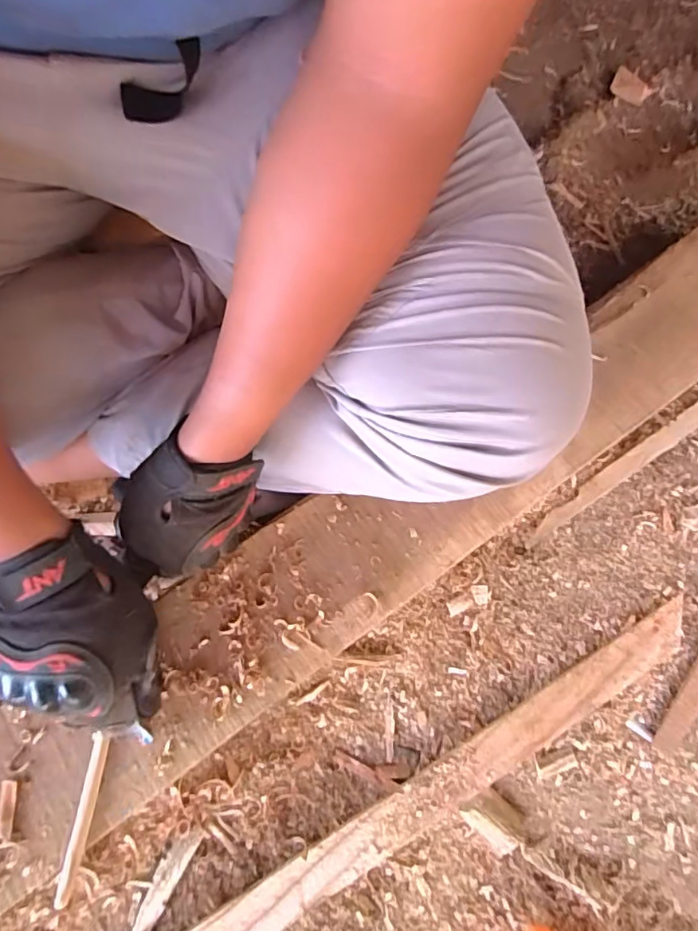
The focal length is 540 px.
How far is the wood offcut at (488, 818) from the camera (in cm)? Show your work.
Edge pixels: (473, 797), (520, 846)
Physical size ≈ 5.5 cm
Size in pixels = √((520 − 473)² + (846 − 797)²) = 68 px
Distance from the camera = focal length × physical size ÷ size in pixels = 540 × 5.5 ÷ 68 = 43.7 cm
